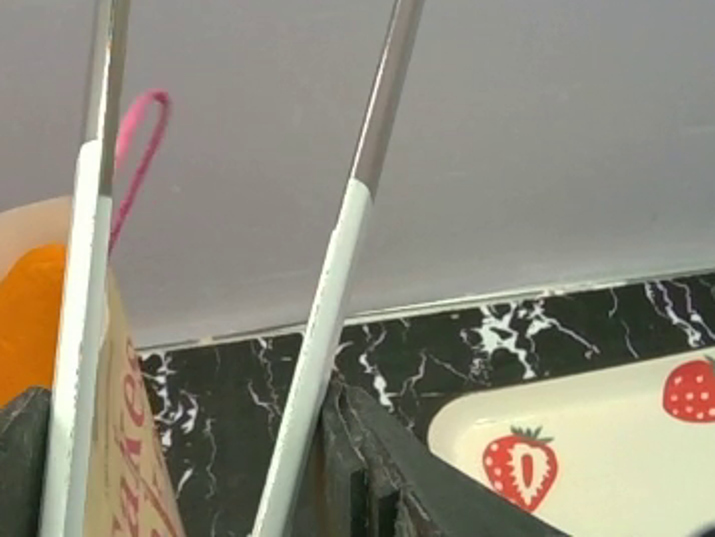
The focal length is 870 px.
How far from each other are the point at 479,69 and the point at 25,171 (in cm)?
31.4

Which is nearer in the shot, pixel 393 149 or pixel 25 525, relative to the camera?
pixel 25 525

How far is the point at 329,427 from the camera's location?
0.457 ft

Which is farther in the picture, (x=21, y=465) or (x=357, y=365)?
(x=357, y=365)

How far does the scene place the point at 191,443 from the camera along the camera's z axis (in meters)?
0.595

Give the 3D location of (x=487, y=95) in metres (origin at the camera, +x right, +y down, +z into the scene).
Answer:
(0.084, -0.115, 0.601)

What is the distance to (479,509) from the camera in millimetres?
94

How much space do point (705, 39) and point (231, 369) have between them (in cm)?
39.1

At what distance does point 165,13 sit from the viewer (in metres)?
0.528

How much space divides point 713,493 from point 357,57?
13.61 inches

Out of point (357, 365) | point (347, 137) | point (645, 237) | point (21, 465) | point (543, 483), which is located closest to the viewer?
point (21, 465)

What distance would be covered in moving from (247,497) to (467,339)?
20.5 centimetres

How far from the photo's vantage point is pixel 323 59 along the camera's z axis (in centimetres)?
56.5

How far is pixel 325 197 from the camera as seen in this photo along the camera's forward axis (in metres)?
0.633

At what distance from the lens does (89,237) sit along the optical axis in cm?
15.9

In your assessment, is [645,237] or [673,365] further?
[645,237]

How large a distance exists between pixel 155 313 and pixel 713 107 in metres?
0.427

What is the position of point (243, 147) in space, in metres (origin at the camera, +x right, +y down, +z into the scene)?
(-0.080, -0.083, 0.597)

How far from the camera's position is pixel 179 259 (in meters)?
0.649

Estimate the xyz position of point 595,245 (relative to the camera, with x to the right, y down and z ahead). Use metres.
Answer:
(0.179, -0.017, 0.700)

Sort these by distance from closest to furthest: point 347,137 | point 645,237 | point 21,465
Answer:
1. point 21,465
2. point 347,137
3. point 645,237

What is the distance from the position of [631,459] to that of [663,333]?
12.1 cm

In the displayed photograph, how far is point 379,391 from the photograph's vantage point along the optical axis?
62.5 centimetres
